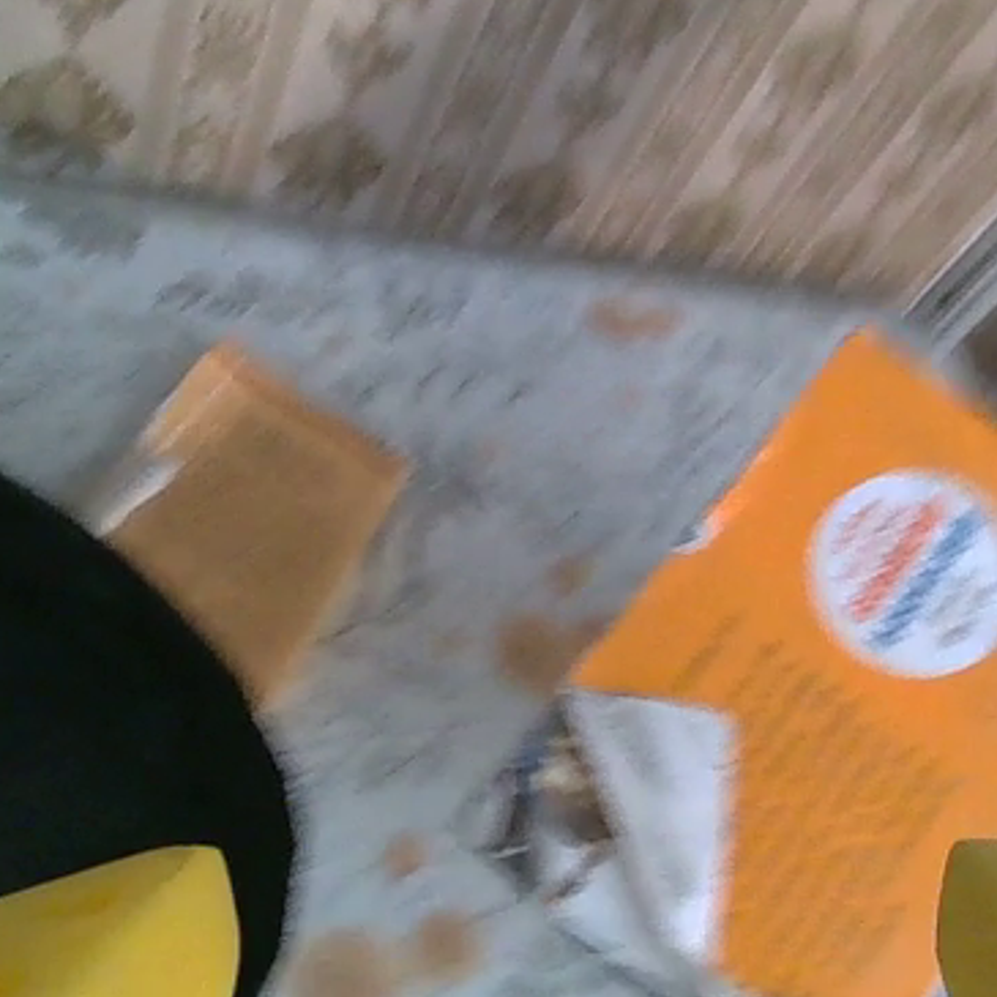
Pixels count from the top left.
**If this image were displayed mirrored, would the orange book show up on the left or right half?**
left

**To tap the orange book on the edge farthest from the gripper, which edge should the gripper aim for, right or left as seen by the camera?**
right

